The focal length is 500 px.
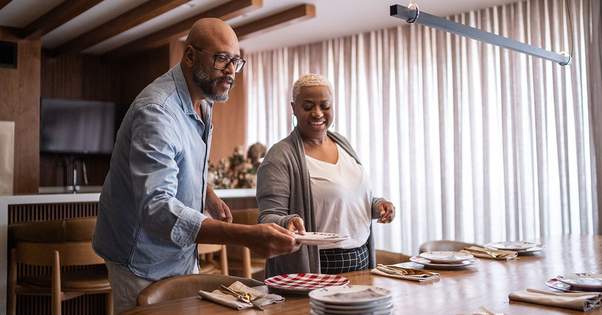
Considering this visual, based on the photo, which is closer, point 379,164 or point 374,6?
point 374,6

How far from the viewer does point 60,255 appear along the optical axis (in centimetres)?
247

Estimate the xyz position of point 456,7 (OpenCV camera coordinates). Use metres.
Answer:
(1.43, -1.37, 4.61)

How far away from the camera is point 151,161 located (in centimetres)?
133

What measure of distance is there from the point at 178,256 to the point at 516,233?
3567mm

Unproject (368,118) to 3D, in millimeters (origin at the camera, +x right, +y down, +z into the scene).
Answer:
(744, -431, 5547)

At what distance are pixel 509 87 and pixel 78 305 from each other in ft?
12.9

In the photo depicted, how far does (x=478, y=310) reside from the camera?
124 centimetres

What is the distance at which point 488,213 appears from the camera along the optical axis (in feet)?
14.9

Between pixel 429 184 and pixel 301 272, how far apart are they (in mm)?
3297

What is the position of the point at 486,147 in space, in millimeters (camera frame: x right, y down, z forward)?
(1684, -86, 4559)

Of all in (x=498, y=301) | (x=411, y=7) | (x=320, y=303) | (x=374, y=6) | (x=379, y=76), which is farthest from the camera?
(x=379, y=76)

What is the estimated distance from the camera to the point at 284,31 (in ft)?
18.0

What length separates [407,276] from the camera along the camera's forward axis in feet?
5.52

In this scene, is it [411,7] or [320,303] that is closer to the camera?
[320,303]

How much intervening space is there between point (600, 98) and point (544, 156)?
627 millimetres

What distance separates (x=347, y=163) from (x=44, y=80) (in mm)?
5178

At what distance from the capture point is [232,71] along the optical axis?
1619 millimetres

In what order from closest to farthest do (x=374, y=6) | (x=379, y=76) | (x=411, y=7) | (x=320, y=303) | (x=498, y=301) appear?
(x=320, y=303), (x=498, y=301), (x=411, y=7), (x=374, y=6), (x=379, y=76)

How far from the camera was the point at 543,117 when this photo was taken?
4.23 m

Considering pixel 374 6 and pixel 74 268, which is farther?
pixel 374 6

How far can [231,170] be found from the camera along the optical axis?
189 inches

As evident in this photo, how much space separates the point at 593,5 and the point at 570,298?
11.1ft
